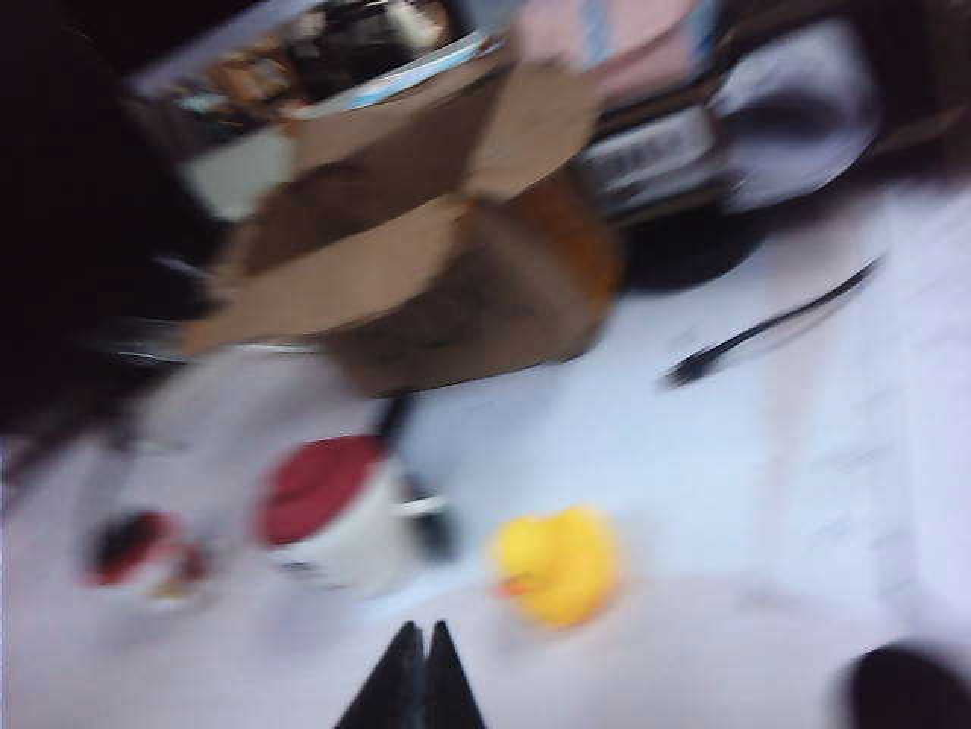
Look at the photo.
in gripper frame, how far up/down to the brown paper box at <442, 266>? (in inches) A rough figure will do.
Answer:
down 2
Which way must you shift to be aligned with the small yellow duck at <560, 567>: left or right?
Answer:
right
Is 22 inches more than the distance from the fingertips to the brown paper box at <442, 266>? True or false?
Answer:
true
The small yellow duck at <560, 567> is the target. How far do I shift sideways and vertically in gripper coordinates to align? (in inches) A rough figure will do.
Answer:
right 1, down 5
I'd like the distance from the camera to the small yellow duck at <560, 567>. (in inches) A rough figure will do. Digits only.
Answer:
10
